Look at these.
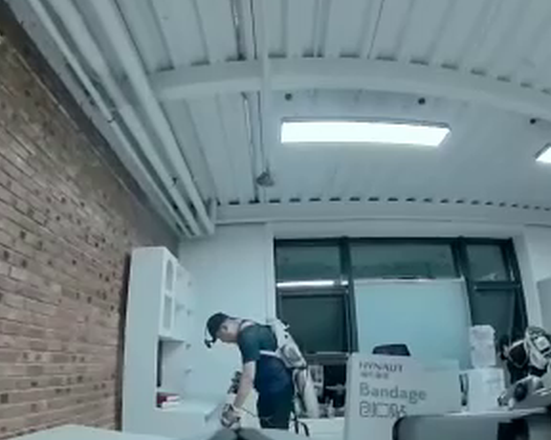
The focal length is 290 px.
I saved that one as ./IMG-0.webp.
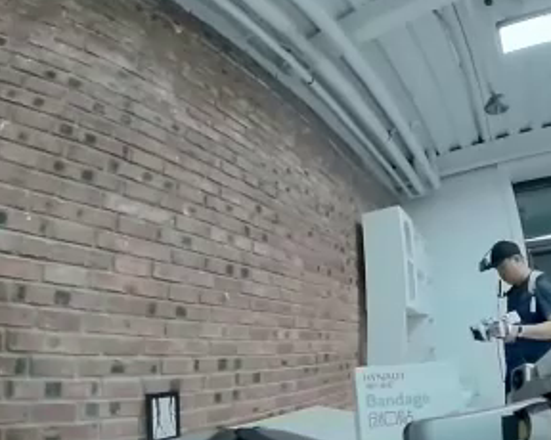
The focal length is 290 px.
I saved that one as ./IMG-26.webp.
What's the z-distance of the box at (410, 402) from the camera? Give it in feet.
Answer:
0.6
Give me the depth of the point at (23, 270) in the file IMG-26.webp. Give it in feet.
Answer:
1.8
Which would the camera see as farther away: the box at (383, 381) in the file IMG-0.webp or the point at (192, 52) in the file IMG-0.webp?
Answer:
point at (192, 52) in the file IMG-0.webp
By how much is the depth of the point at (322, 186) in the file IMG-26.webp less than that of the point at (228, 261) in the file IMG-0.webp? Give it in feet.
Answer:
4.9
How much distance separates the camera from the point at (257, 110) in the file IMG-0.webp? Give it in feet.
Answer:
7.8
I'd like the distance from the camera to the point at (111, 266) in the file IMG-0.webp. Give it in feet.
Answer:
5.9
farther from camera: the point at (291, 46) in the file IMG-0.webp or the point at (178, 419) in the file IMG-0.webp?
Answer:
point at (291, 46) in the file IMG-0.webp
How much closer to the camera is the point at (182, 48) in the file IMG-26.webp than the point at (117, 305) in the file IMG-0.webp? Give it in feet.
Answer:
1.9
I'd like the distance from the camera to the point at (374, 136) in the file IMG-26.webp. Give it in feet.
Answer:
7.7
